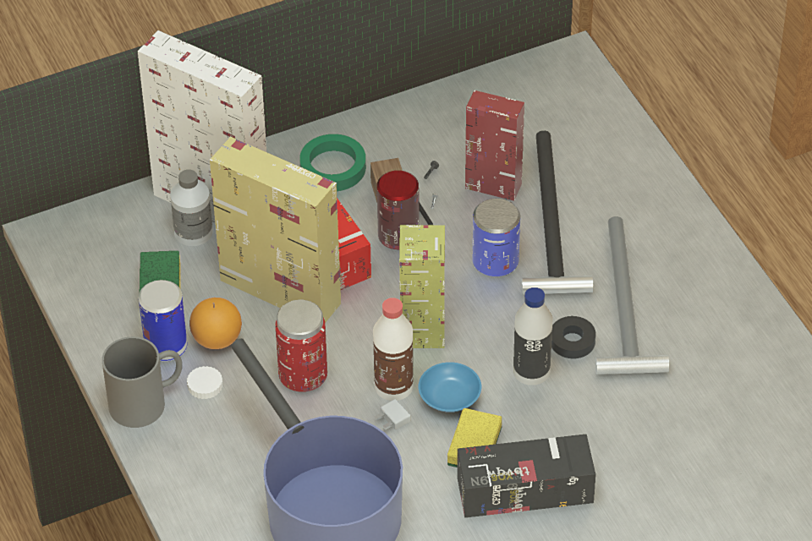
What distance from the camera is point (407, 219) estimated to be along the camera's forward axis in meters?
4.269

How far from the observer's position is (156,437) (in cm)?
407.5

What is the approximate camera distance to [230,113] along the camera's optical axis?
4.139 meters

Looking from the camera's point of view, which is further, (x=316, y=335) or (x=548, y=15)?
(x=548, y=15)

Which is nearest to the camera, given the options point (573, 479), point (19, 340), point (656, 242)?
point (573, 479)

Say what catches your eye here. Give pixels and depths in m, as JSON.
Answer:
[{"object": "box", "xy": [525, 475], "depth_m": 3.933}]

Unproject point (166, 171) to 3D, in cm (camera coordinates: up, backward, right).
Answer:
(15.9, -434.0, -38.3)

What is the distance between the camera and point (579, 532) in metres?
3.952

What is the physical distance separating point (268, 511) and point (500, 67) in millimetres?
1033

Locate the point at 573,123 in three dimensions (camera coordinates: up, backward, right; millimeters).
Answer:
(244, -4506, 279)

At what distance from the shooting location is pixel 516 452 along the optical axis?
396.1 centimetres

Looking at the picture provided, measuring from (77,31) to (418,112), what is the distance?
164.7 cm

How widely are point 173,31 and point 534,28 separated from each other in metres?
1.467

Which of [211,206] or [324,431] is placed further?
[211,206]

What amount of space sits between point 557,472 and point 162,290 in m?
0.667

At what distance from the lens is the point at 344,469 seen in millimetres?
4027

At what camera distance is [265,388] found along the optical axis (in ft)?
13.037

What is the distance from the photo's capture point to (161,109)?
423.3 centimetres
